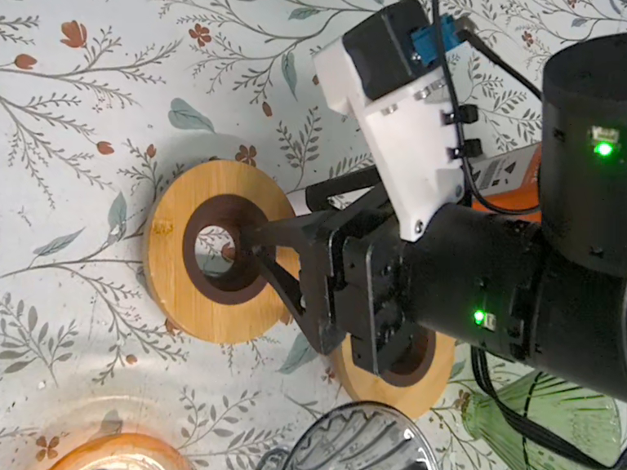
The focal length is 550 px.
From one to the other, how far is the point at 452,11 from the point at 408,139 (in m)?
0.29

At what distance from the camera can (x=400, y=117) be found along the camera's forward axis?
236 millimetres

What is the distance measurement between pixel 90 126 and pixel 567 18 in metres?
0.49

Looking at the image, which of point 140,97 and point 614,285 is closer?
point 614,285

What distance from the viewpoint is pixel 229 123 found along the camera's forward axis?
13.97 inches

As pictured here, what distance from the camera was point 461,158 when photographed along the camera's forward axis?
254 mm

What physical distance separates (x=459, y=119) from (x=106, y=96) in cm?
19.9

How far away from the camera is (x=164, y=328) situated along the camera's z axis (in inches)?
12.66

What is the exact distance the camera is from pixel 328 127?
0.40m

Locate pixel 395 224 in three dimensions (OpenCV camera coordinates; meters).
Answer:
(0.036, -0.005, 0.254)

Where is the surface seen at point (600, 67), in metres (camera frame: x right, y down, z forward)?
(0.092, -0.052, 0.186)

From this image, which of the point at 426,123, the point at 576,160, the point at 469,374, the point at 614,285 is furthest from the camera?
the point at 469,374

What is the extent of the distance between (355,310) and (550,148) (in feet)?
0.34

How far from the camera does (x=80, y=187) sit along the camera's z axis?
0.30m

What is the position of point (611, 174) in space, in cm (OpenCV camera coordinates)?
(9.0, -1.8, 17.9)

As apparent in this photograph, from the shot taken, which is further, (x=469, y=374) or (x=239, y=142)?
(x=469, y=374)

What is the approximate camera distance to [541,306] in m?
0.23

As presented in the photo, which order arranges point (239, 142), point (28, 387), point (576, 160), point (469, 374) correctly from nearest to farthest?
point (576, 160)
point (28, 387)
point (239, 142)
point (469, 374)

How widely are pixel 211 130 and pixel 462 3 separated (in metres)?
0.28

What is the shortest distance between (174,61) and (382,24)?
0.530 ft

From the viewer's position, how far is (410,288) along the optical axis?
0.26m

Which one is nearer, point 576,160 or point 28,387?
point 576,160

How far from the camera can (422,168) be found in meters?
0.25
